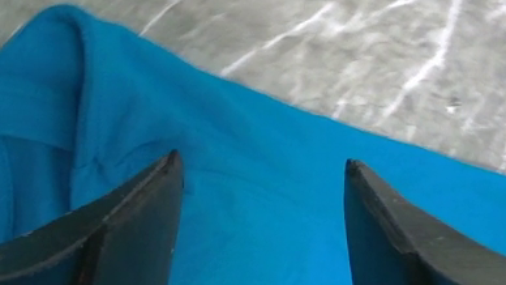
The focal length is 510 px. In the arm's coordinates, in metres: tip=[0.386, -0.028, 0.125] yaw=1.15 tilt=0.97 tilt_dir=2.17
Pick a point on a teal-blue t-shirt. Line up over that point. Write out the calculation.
Teal-blue t-shirt: at (80, 101)
Spot straight below the gripper: (132, 128)
Offset right in the image ≈ -0.024 m
Offset up in the image ≈ 0.014 m
Image right, in the arm's axes = (cos(yaw), sin(yaw)) = (cos(1.15), sin(1.15)) = (0.408, 0.913)
Image up, in the arm's axes = (-sin(yaw), cos(yaw)) = (-0.913, 0.408)
Move = offset right × image right + offset up × image up = -0.024 × (0.408, 0.913) + 0.014 × (-0.913, 0.408) = (-0.023, -0.016) m
Goal = tip + move = (0.386, -0.028) + (-0.023, -0.016) = (0.363, -0.044) m
Distance to move = √((-0.023)² + (-0.016)²) = 0.028 m
Lined up already (within 0.02 m)? 0.028 ≥ 0.02, so no
